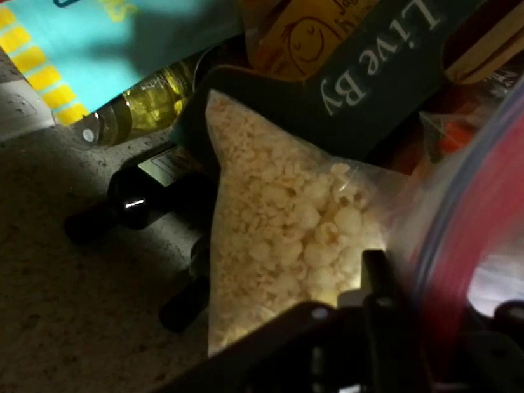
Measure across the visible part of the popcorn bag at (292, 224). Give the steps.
True size ~ 9.1 cm
Edges: (212, 225), (380, 223)
Size in the image = sqrt((380 - 212)**2 + (225 - 223)**2) = 168 px
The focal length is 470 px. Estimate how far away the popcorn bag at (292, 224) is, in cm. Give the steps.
Depth = focal length * true size / size in the image = 470 * 9.1 / 168 = 25.5 cm
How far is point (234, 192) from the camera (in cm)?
24.6
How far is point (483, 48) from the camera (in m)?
0.224
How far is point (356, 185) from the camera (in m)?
0.238
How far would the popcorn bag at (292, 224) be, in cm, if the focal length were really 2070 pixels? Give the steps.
Depth = focal length * true size / size in the image = 2070 * 9.1 / 168 = 112.1 cm
